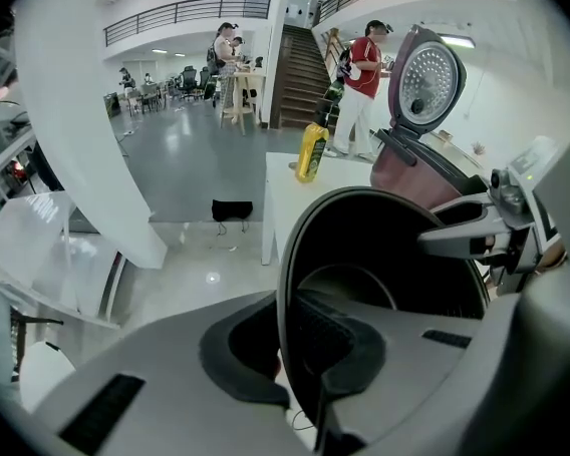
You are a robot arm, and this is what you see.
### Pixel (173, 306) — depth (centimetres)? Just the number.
80.4

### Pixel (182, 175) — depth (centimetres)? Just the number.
115.2

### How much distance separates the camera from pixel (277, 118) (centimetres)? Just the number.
189.9

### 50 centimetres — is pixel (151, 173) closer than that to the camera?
nope

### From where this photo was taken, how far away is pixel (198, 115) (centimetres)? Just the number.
207.1

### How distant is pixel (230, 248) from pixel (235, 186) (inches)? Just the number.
19.0

